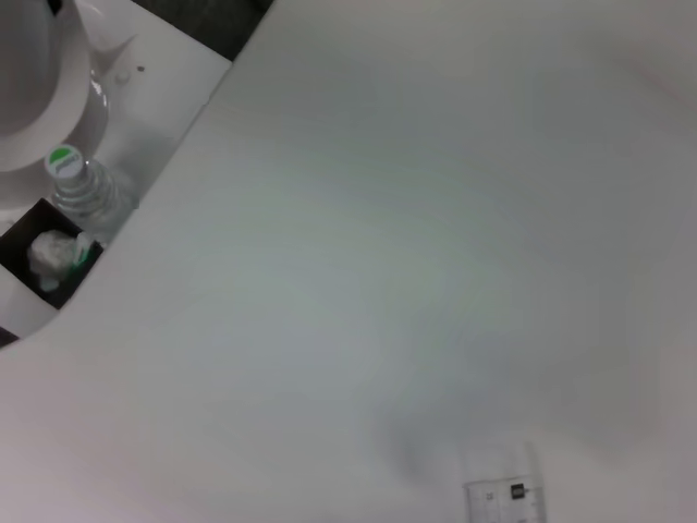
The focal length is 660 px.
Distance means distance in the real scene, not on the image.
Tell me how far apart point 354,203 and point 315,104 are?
45 millimetres

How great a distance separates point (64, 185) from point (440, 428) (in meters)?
0.456

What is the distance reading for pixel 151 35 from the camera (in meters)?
0.761

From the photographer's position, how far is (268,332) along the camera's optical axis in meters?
0.248

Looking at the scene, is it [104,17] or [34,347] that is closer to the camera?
[34,347]

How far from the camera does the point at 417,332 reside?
25.9 centimetres

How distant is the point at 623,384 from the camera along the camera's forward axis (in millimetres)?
272

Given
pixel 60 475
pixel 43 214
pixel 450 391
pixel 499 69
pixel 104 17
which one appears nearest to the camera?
pixel 60 475

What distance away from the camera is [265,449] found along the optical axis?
0.239 meters

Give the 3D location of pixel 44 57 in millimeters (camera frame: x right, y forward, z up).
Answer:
(-292, 624, 193)

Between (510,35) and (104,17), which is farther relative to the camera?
(104,17)

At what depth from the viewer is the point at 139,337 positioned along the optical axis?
0.238 m

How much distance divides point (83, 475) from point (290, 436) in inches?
2.78

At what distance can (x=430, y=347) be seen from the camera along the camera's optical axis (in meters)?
0.259

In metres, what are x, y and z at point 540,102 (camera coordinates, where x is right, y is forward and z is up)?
(0.082, 0.293, 0.071)

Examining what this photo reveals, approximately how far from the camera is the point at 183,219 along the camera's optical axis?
0.251 m

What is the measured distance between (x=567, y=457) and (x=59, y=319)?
198mm
